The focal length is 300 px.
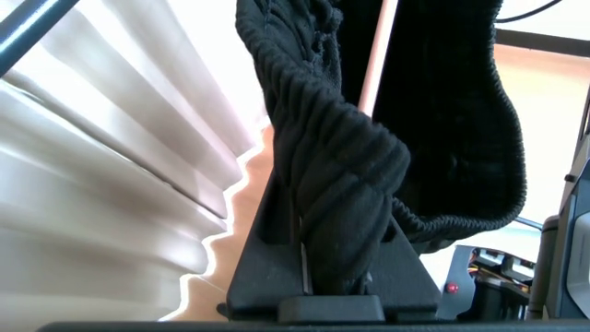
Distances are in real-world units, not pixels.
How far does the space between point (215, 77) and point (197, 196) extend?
1.464 feet

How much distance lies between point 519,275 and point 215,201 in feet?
3.580

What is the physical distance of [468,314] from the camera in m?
0.876

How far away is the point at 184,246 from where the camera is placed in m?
1.164

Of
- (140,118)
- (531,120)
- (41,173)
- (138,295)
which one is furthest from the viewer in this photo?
(531,120)

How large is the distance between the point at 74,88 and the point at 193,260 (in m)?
0.803

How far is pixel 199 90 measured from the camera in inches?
36.97

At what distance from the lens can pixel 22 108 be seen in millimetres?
578

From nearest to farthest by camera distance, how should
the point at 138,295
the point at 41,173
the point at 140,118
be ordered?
the point at 41,173
the point at 140,118
the point at 138,295

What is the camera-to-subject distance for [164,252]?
3.480 feet

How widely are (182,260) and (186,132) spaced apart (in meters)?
0.519

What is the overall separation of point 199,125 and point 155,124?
17.7 centimetres

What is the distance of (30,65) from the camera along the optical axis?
21.96 inches

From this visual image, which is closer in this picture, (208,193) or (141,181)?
(141,181)

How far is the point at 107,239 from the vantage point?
829 mm

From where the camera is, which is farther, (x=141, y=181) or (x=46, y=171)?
(x=141, y=181)

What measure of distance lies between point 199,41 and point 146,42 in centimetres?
17.3

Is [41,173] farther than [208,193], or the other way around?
[208,193]

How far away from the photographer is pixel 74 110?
661 millimetres

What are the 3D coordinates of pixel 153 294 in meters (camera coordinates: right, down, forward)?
(-0.504, 0.465, 1.084)

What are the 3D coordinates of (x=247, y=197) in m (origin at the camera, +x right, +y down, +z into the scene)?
(-0.208, 0.144, 1.401)

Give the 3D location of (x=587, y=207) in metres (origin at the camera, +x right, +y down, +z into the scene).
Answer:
(0.376, 0.052, 0.379)

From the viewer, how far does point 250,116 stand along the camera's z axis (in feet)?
4.067
